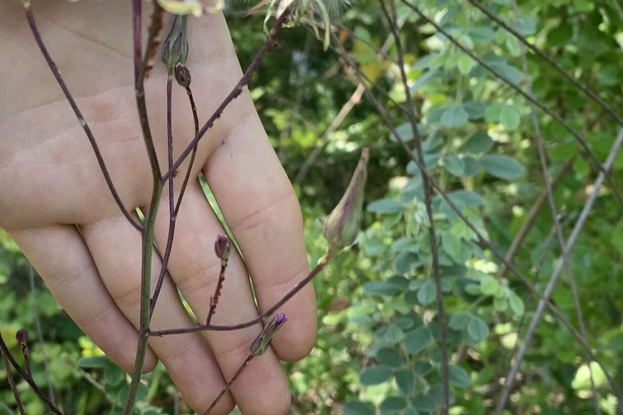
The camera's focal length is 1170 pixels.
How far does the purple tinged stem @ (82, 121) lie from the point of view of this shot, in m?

about 0.324 m

